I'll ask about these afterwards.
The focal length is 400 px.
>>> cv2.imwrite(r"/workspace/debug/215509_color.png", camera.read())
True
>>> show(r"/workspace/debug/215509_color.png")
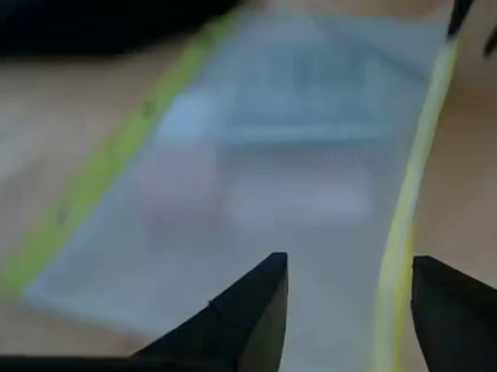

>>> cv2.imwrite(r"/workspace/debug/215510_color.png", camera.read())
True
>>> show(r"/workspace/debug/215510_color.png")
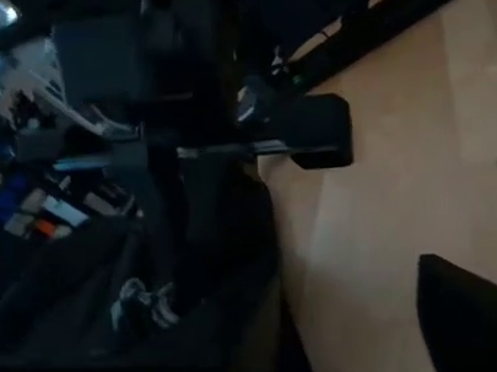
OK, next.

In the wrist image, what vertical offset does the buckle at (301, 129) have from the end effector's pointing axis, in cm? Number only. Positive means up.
+2.1
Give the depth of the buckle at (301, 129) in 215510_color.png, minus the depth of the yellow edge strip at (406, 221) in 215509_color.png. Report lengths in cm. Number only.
-8.7
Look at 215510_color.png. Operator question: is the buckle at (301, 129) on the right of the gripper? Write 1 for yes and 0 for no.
0
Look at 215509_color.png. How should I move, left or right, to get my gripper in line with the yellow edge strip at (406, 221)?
right
